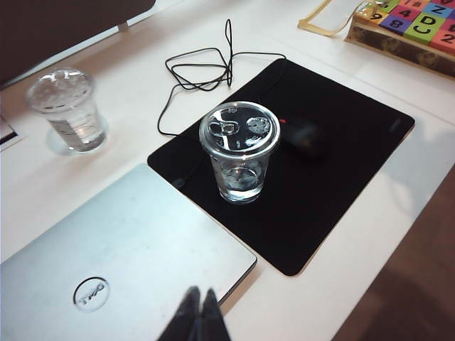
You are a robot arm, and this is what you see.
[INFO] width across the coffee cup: 8.7 cm
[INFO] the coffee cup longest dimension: 13.1 cm
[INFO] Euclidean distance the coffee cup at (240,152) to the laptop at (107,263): 21.1 cm
